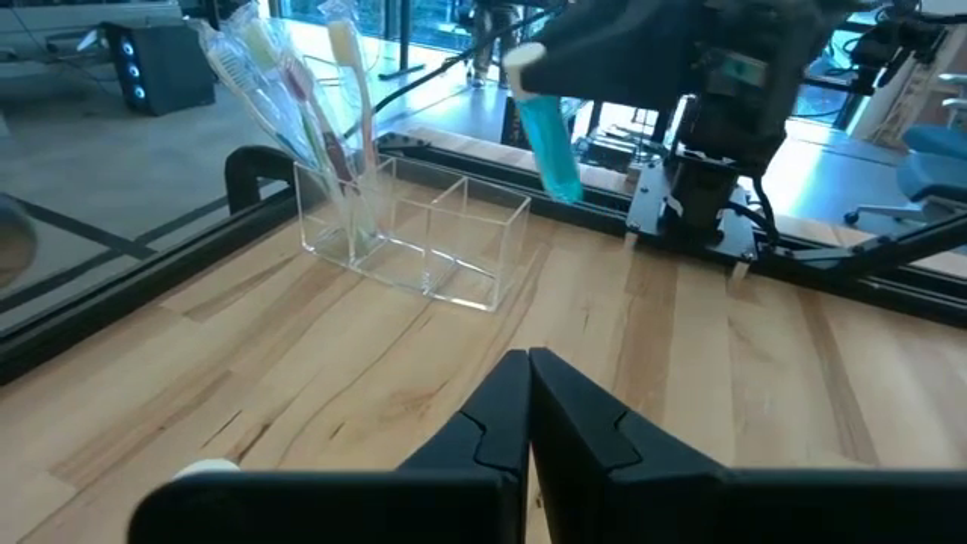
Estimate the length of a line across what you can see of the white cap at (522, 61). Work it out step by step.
Actual span ≈ 2.8 cm
Edge pixels: (515, 95), (527, 42)
Span in pixels = √((527 − 515)² + (95 − 42)²) = 54 px
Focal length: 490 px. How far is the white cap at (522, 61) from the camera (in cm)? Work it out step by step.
Distance = focal length × actual span ÷ span in pixels = 490 × 2.8 ÷ 54 = 25.4 cm
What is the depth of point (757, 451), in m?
0.30
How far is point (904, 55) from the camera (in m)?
1.37
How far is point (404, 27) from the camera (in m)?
4.13
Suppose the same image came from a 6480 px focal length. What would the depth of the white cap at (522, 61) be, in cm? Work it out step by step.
Distance = focal length × actual span ÷ span in pixels = 6480 × 2.8 ÷ 54 = 336.0 cm
